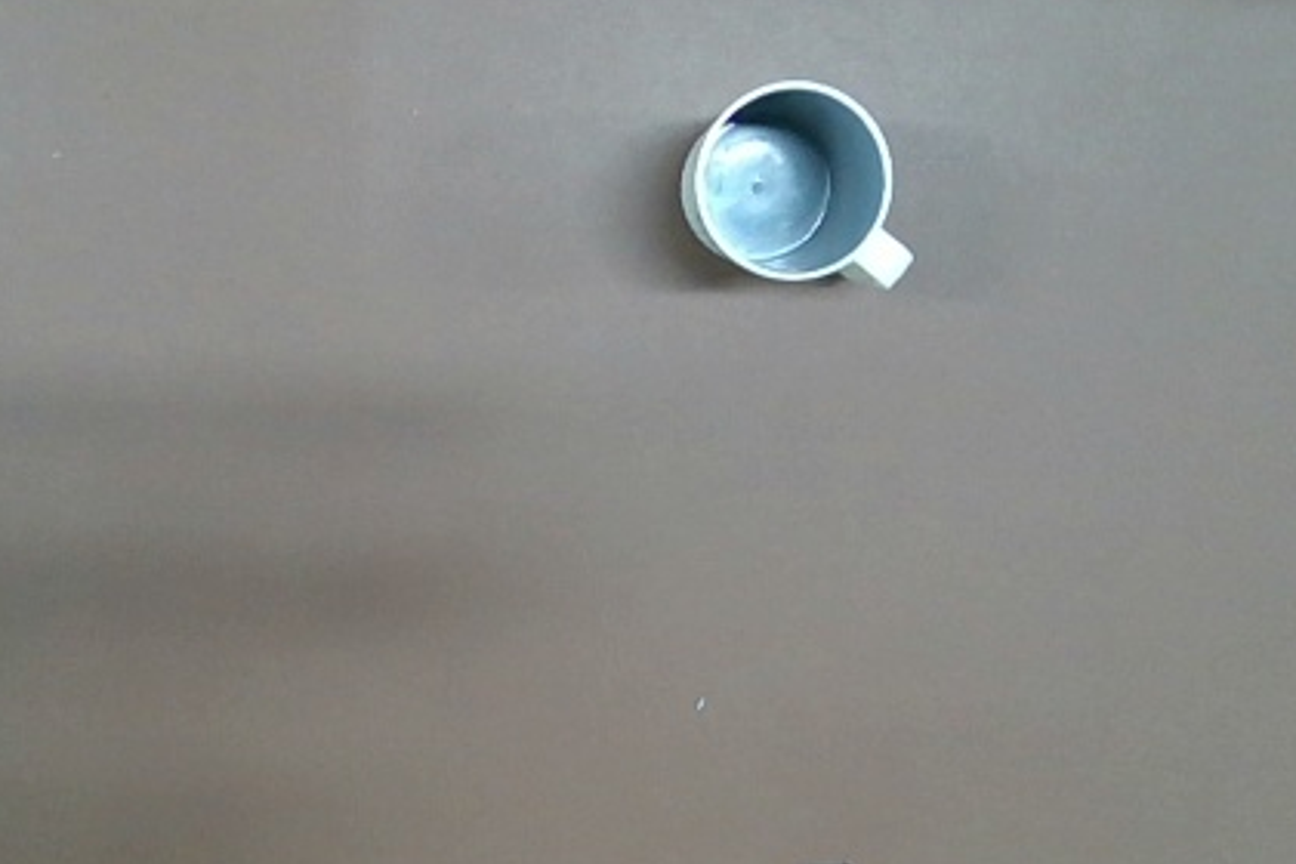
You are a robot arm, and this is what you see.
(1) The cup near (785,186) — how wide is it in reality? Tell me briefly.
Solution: Width-wise, the cup near (785,186) comes in at 9.4 cm.
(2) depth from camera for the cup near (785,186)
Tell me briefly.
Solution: In camera coordinates, the cup near (785,186) has a depth of 58.2 cm.
